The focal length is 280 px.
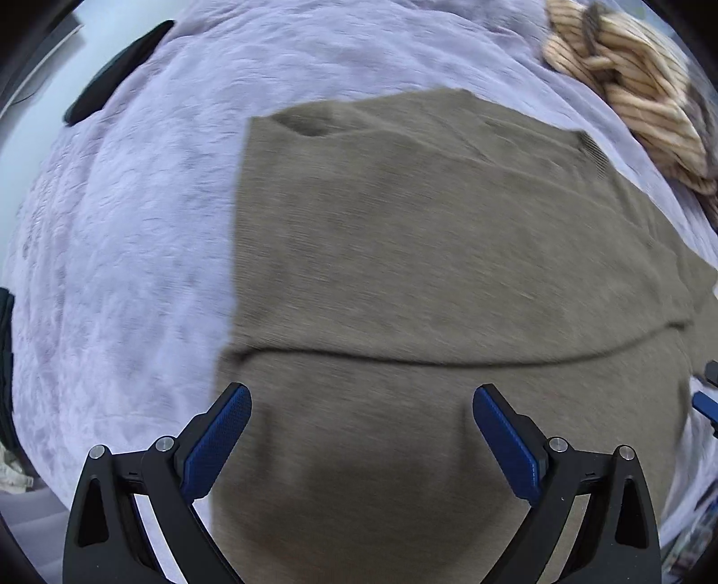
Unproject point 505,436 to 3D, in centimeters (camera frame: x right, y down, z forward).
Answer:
(4.6, 4.2, 7.2)

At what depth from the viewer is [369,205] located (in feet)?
0.41

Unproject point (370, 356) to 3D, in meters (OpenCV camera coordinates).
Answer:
(0.004, 0.021, 0.110)

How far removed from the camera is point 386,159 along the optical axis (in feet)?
0.41

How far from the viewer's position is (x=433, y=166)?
12.6 centimetres

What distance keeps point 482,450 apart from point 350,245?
10.8 cm

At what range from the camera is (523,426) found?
2.75 inches

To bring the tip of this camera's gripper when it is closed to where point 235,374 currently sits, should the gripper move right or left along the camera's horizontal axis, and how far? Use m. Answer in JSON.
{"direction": "left", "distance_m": 0.056}

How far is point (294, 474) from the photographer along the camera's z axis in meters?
0.10

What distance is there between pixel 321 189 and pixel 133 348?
0.14 m

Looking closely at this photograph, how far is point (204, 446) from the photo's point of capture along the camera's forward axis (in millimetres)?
64

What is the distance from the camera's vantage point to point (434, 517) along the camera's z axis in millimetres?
94

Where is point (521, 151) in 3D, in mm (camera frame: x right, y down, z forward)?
(100, -96, 132)

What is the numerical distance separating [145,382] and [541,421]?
21.2cm

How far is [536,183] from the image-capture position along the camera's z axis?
126mm

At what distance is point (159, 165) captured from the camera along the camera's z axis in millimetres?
149

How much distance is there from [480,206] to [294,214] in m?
0.09

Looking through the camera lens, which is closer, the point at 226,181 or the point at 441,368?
the point at 441,368

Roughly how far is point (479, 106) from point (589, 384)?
183 millimetres

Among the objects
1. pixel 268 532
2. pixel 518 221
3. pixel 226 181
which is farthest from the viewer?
pixel 226 181

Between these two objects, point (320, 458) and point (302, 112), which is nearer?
point (320, 458)

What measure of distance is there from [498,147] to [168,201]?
214 mm

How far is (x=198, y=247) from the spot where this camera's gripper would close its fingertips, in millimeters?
113

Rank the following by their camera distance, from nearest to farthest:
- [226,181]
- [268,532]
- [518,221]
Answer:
[268,532] < [518,221] < [226,181]

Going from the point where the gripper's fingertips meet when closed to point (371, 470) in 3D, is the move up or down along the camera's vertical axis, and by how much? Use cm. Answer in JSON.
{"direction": "down", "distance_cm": 3.3}

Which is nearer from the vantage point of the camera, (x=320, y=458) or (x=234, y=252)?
(x=320, y=458)

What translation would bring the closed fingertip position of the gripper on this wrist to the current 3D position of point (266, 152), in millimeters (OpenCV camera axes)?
(-54, -122, 4)
